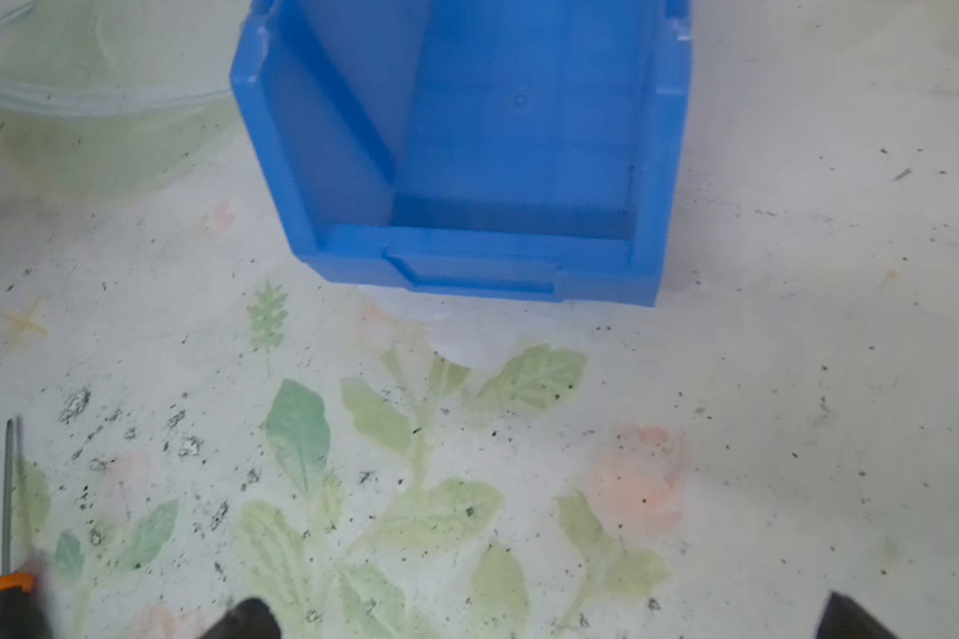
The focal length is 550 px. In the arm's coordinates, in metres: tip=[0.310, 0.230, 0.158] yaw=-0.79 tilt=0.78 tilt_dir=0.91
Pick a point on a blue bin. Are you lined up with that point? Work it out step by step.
Blue bin: pixel (462, 66)
Spot straight below the gripper: (582, 546)
Gap right in the picture ~ -0.059 m
Gap up in the picture ~ 0.234 m
Picture right, in the arm's axes = (cos(yaw), sin(yaw)) = (cos(-0.79), sin(-0.79)) = (0.704, -0.710)
Picture up, in the arm's axes = (-sin(yaw), cos(yaw)) = (0.710, 0.704)
Move = gap right * picture right + gap up * picture up = -0.059 * (0.704, -0.710) + 0.234 * (0.710, 0.704) = (0.125, 0.207) m
Target = tip + move = (0.310, 0.230) + (0.125, 0.207) = (0.435, 0.437) m
Length of the move = sqrt(0.125**2 + 0.207**2) = 0.242 m
Lined up (within 0.02 m)? 0.242 >= 0.02, so no
